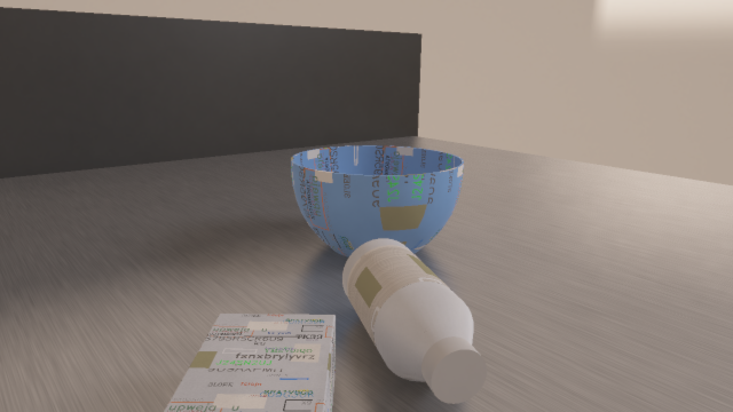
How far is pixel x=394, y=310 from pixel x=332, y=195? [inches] 7.0
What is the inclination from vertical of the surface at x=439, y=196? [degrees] 6
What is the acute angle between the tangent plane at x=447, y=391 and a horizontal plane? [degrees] 90
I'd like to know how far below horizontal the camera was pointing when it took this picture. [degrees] 15
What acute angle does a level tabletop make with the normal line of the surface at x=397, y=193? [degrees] 4
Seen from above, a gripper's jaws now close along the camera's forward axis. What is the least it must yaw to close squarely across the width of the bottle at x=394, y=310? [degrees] 74
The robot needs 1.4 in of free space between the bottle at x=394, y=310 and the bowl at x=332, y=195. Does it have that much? yes
